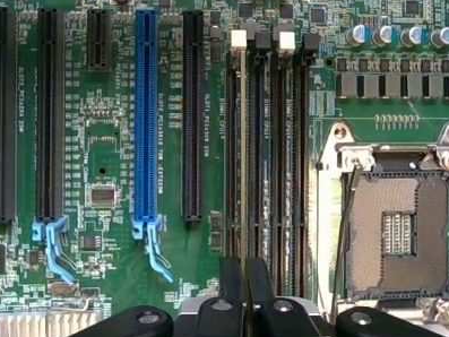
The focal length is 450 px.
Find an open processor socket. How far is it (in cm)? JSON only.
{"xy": [403, 224], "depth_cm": 20.7}
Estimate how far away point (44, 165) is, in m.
0.193
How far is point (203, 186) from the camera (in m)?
0.201
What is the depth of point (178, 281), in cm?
20.0
